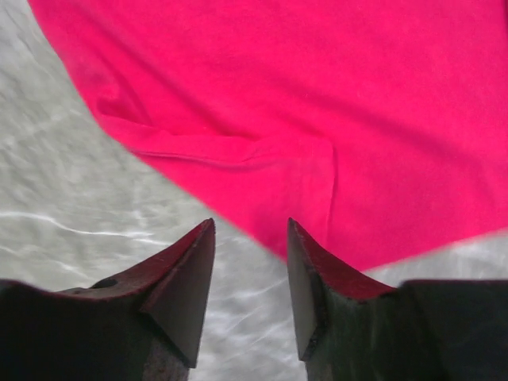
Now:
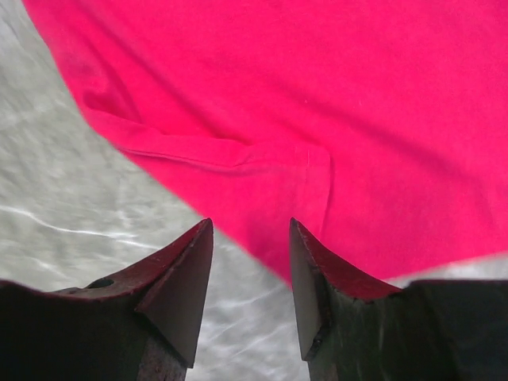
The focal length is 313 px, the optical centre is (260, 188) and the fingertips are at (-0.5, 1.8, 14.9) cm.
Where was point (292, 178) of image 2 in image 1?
[298, 169]
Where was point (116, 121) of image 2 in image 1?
[128, 126]
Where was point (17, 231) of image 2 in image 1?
[40, 236]
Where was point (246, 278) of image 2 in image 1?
[259, 268]
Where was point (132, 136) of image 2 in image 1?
[145, 138]
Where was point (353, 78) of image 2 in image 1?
[351, 71]
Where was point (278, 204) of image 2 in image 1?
[285, 195]
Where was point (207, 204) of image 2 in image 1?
[218, 199]
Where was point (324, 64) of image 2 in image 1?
[322, 59]
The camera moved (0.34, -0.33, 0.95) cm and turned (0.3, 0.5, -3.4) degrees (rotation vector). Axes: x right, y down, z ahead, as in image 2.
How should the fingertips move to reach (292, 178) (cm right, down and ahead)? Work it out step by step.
Match in image 1: (298, 169)
Lens distortion: small
Without the rotation = (298, 169) rotated by (-0.3, -0.5, 3.4) degrees = (296, 173)
Parallax in y = 173 - 178 = -5 px, too small to triangulate
Depth ~ 19.3 cm
Right of the camera = (x - centre x) * depth / focal length = (292 - 260) * 19.3 / 313 = 2.0 cm
Down from the camera = (y - centre y) * depth / focal length = (178 - 188) * 19.3 / 313 = -0.6 cm
Offset = (right, down, depth) - fingertips = (2.0, -0.6, 19.3) - (-0.5, 1.8, 14.9) = (2.5, -2.4, 4.4) cm
Would the fingertips close on that exact spot? no
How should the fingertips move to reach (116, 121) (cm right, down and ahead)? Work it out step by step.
Match in image 1: (128, 126)
Lens distortion: small
Without the rotation = (128, 126) rotated by (-0.3, -0.5, 3.4) degrees = (129, 120)
Parallax in x = 129 - 116 = 13 px
Pixels from centre = 129 - 260 = -131 px
Depth = (focal length * move right - pixels from centre * move ahead) / parallax = (313 * 0.34 - (-131) * 0.95) / 13 = (106.42 - (-124.45)) / 13 = 230.87 / 13 = 17.8 cm
Right of the camera = (x - centre x) * depth / focal length = (116 - 260) * 17.8 / 313 = -8.2 cm
Down from the camera = (y - centre y) * depth / focal length = (121 - 188) * 17.8 / 313 = -3.8 cm
Offset = (right, down, depth) - fingertips = (-8.2, -3.8, 17.8) - (-0.5, 1.8, 14.9) = (-7.7, -5.6, 2.9) cm
Would the fingertips close on that exact spot? no
